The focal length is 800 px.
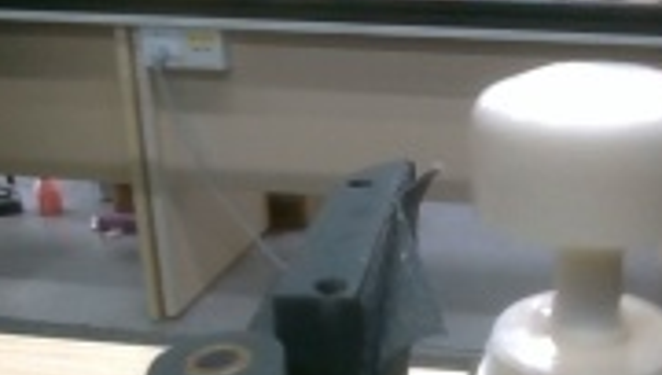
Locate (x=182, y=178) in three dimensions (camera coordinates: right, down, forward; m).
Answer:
(-0.310, -0.022, 1.845)

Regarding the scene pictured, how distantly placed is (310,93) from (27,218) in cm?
127.8

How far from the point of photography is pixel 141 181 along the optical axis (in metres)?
1.836

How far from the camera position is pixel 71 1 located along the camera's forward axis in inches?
48.77

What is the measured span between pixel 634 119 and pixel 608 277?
0.071 ft

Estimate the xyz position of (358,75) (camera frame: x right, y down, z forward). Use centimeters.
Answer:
(6.0, -22.0, 158.3)

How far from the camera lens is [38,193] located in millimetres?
2686

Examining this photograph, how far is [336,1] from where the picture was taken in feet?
3.989

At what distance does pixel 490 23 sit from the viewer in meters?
1.215

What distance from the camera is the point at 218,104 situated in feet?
5.681

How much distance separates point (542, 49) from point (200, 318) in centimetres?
102.7

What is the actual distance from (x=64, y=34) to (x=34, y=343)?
129.8 cm

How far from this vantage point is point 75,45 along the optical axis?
177.2 cm

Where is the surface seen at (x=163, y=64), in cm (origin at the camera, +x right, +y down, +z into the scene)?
(-32.8, -25.3, 172.9)

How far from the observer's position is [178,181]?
186.0cm

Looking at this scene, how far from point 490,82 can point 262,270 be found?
0.910 m

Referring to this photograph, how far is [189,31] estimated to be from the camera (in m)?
1.684
